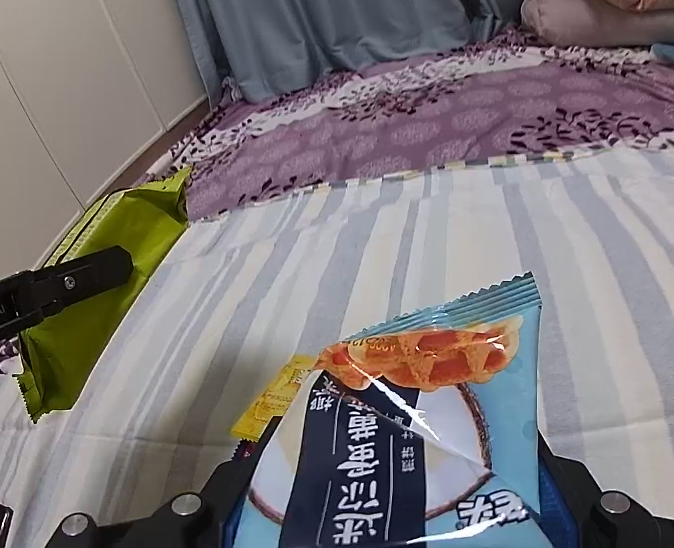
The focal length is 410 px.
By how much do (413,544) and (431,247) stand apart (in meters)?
0.294

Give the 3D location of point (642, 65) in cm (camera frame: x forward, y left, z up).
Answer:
(71.0, -71.6, 54.9)

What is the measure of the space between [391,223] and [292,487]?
0.336m

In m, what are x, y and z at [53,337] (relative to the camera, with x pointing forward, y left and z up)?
(0.152, 0.130, -0.024)

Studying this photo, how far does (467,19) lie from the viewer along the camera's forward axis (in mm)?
1091

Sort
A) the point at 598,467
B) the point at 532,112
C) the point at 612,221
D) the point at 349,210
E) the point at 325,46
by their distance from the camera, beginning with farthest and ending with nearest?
the point at 325,46 → the point at 532,112 → the point at 349,210 → the point at 612,221 → the point at 598,467

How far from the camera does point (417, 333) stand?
0.111m

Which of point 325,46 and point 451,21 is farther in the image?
point 325,46

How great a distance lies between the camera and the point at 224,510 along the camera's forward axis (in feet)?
0.233

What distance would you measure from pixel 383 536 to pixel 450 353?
0.176ft

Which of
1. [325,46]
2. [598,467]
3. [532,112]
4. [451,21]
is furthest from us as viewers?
[325,46]

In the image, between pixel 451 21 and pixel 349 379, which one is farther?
pixel 451 21

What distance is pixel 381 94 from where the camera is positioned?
0.971 meters

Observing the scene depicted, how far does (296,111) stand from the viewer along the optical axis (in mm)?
1114

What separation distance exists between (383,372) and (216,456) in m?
0.194

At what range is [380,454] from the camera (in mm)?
75

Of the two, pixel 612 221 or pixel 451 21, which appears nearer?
pixel 612 221

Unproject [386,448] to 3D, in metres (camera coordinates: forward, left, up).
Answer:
(0.077, -0.009, -0.035)

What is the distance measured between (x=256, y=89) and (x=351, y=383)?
4.902 ft

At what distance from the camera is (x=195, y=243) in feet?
2.150

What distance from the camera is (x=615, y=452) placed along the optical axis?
0.481 feet

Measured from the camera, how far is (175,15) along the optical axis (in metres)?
1.203

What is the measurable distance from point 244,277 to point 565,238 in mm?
305
